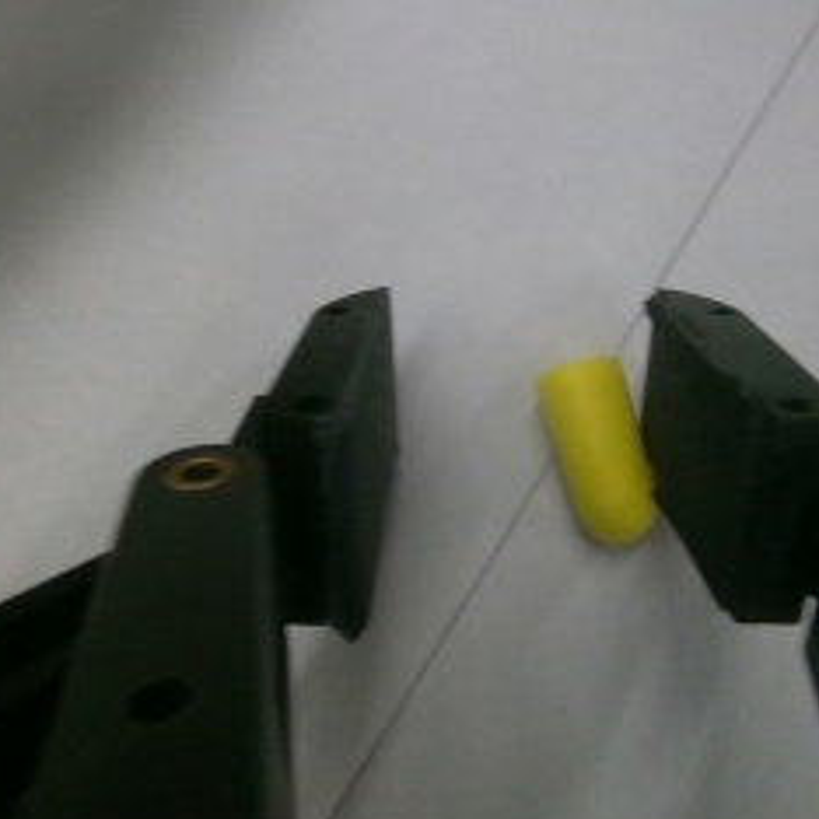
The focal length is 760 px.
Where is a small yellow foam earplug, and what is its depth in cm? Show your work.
Position in the image: (586, 390)
Edges: (573, 361), (629, 542)
Apparent size = √((629 - 573)² + (542 - 361)²) = 189 px
True size ≈ 2.5 cm
Depth = focal length · true size / apparent size = 760 · 2.5 / 189 = 10.1 cm
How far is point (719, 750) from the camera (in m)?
0.101
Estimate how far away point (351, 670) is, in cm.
10.2
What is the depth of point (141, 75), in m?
0.126
